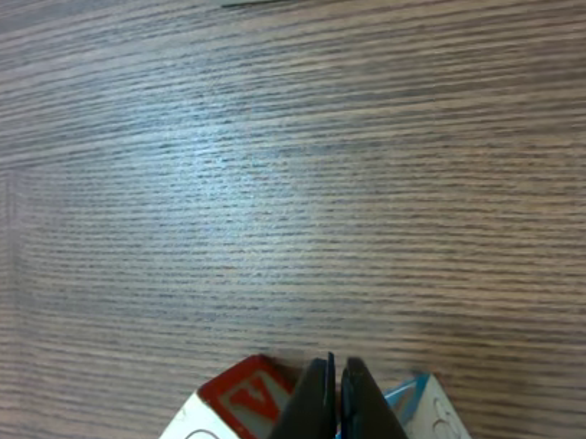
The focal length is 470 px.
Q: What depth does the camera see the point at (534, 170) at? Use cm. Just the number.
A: 10.6
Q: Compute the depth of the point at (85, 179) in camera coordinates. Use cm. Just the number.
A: 16.1
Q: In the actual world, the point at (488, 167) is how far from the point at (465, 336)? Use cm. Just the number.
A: 4.2
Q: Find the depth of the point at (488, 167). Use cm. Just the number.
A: 11.0
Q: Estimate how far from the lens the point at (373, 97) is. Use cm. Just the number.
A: 12.1
